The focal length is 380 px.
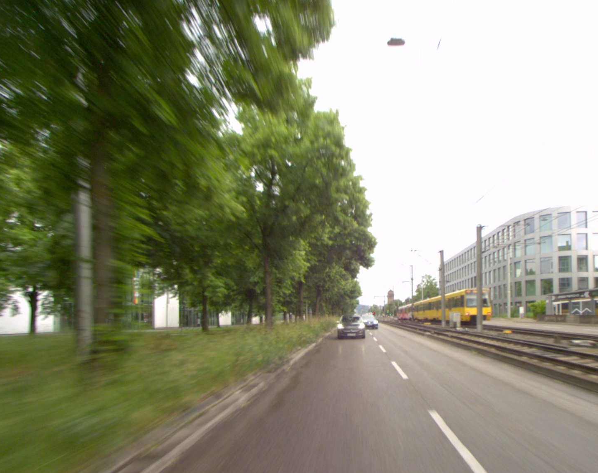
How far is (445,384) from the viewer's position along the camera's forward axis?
299 inches

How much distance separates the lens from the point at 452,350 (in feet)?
45.5

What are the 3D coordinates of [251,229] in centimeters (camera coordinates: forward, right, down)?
(1493, -164, -18)

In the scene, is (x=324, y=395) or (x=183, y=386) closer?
(x=183, y=386)

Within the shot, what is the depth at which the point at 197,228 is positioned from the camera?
13.2 meters

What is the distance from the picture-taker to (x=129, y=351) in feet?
17.3

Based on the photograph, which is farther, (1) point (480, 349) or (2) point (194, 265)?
(2) point (194, 265)

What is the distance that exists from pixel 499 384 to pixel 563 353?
5.26m

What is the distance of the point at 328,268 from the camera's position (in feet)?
96.1

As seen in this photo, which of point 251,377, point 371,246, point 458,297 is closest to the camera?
point 251,377

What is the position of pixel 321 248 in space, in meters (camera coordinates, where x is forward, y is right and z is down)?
(25.01, 1.63, 0.88)

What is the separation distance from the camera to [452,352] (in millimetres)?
13223

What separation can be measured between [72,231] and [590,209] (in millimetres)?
68974

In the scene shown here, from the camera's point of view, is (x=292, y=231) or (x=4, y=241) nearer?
(x=4, y=241)

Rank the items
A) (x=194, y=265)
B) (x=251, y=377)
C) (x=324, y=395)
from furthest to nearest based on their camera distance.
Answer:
(x=194, y=265) > (x=251, y=377) > (x=324, y=395)

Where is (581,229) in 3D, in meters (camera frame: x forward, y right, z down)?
(55.71, 45.07, -1.46)

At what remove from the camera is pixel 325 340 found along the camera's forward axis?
22330 millimetres

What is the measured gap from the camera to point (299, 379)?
929cm

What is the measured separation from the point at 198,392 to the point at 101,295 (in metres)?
2.16

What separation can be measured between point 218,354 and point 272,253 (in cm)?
782

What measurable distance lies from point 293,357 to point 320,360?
1.00 metres

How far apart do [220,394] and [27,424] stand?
3.46 meters

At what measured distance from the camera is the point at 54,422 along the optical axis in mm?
3649
